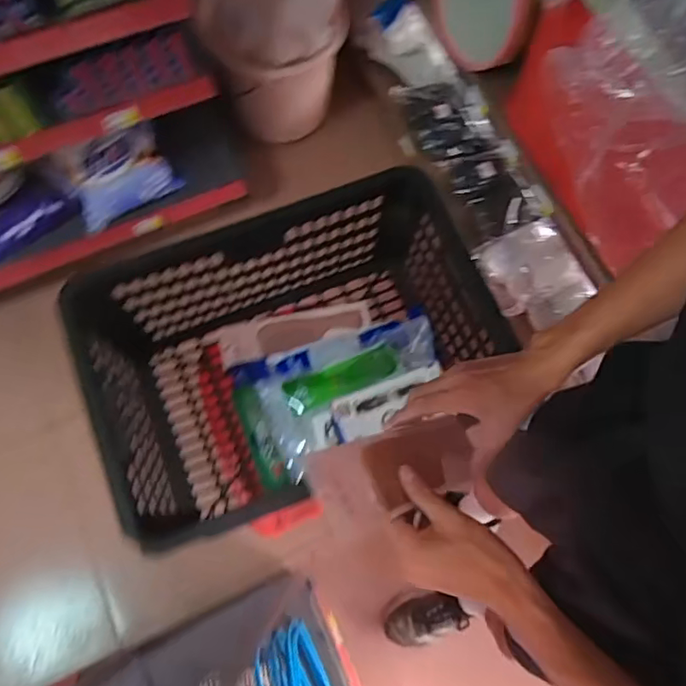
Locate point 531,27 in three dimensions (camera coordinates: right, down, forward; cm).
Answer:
(31.5, -52.5, 91.7)

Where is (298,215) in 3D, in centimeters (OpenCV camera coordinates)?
(-5.9, -16.7, 72.1)

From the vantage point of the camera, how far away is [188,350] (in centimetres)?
90.4

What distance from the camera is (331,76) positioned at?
139.5 cm

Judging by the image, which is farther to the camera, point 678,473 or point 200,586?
point 200,586

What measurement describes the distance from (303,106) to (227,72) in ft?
0.807

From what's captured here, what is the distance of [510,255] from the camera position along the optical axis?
1216 millimetres

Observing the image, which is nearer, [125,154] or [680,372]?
[680,372]

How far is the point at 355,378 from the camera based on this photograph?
2.599 ft

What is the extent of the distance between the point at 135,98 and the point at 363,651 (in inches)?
48.83

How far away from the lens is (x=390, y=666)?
119.3 cm

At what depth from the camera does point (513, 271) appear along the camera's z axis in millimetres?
1199

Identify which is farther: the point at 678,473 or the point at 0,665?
the point at 0,665

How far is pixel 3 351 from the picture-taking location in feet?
4.320

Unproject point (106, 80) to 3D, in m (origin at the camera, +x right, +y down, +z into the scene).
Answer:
(-0.440, -0.487, 1.022)

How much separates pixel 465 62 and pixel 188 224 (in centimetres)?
75.0

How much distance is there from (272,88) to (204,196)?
314 millimetres

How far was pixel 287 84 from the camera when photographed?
1.347 meters

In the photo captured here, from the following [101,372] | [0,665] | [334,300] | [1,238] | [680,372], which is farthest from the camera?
[1,238]

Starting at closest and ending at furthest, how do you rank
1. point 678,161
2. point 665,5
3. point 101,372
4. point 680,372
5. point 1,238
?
point 680,372
point 665,5
point 678,161
point 101,372
point 1,238

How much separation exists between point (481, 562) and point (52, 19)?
100.2cm

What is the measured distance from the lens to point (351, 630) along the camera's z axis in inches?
47.73

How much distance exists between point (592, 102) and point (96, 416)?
2.153ft
